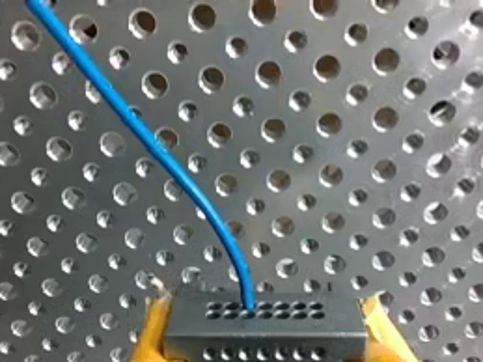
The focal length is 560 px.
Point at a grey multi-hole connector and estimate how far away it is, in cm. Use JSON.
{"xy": [289, 340], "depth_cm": 12.1}
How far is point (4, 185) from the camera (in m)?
0.218
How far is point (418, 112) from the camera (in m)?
0.202
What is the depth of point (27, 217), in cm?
22.4
